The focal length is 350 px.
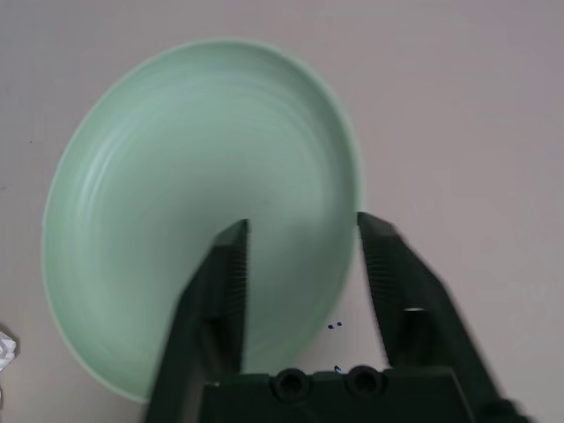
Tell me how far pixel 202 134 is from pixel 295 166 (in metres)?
0.064

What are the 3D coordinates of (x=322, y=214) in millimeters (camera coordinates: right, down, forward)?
(24, 3, 186)

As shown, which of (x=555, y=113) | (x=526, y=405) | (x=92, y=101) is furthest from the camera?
(x=92, y=101)

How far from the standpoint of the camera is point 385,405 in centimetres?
5.7

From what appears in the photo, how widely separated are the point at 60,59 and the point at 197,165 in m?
0.178

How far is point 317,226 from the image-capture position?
0.608ft

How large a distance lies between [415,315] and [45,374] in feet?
0.761

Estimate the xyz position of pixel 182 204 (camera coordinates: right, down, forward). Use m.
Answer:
(-0.057, -0.004, 0.209)

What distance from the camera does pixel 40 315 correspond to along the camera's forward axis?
0.224 m

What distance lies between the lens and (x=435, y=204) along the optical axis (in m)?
0.174

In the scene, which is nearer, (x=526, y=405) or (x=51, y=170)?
(x=526, y=405)

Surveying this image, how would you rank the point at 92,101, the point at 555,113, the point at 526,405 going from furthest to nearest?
the point at 92,101 > the point at 555,113 > the point at 526,405

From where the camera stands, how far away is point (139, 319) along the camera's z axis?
0.198 meters

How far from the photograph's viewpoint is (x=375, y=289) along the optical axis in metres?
0.107

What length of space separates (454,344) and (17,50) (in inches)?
15.30

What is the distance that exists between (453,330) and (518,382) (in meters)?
0.107

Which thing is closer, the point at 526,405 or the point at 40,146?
the point at 526,405

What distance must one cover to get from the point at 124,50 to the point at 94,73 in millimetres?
30

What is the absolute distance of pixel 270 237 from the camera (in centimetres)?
19.0

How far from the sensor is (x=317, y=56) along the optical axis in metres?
0.217

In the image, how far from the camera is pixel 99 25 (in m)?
0.282

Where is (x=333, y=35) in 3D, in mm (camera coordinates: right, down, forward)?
(35, -110, 218)

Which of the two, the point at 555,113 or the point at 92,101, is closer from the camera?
the point at 555,113
